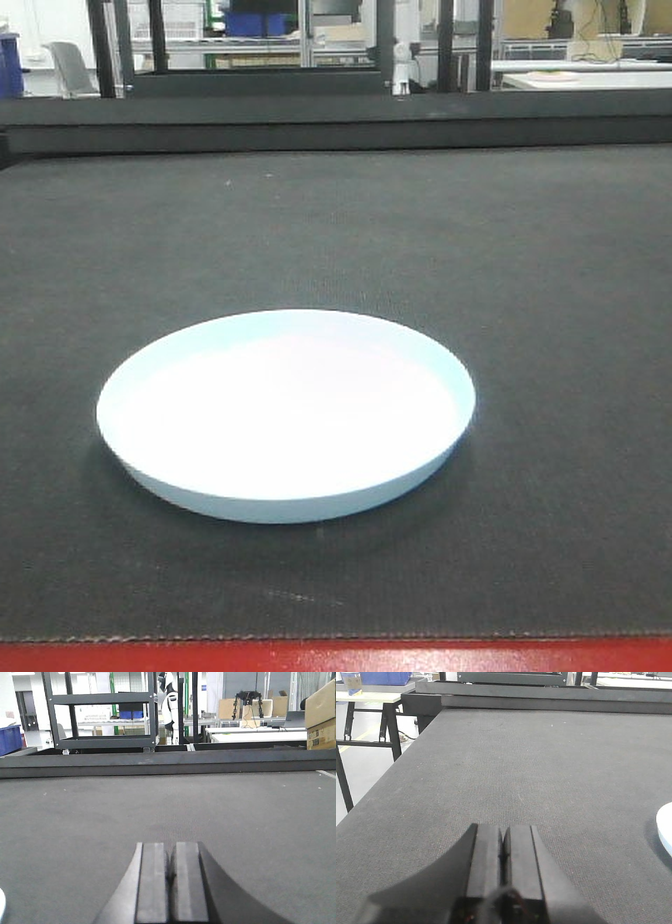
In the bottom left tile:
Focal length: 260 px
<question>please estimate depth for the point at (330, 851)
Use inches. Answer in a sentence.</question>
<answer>The point at (330, 851) lies at roughly 18.2 in from the camera.</answer>
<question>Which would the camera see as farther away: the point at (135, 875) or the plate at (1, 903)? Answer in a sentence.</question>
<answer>Of the pair the point at (135, 875) and the plate at (1, 903), the one farther out is the plate at (1, 903).</answer>
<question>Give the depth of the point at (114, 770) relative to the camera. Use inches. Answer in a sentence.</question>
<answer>The point at (114, 770) appears at a camera distance of 39.4 in.</answer>
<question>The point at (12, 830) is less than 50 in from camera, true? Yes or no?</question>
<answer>Yes</answer>
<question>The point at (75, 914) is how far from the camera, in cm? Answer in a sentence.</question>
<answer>Along the camera's viewing axis, the point at (75, 914) is 34.8 cm out.</answer>
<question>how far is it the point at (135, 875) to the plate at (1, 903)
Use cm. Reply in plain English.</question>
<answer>Straight-line distance, the point at (135, 875) to the plate at (1, 903): 35.4 cm.</answer>
